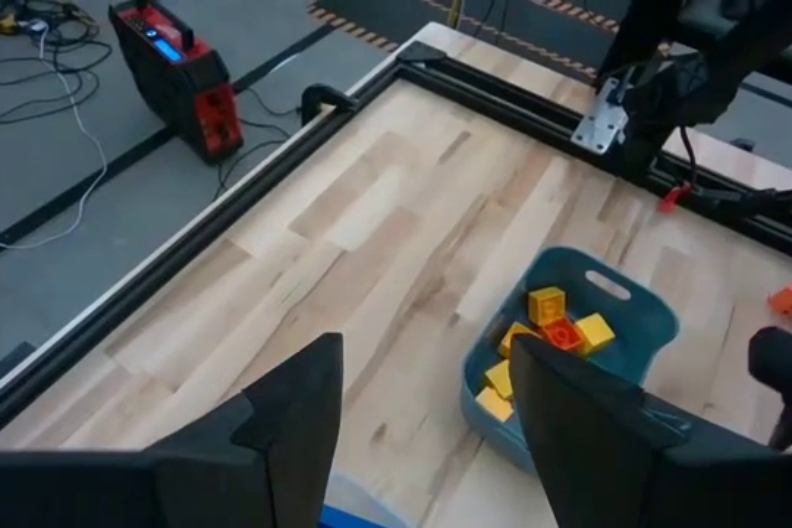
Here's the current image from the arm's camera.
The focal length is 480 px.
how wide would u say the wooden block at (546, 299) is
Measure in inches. 1.5 in
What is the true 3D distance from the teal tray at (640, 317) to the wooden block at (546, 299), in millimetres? 89 mm
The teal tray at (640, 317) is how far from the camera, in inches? 18.2 in
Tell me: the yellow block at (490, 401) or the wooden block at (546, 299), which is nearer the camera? the yellow block
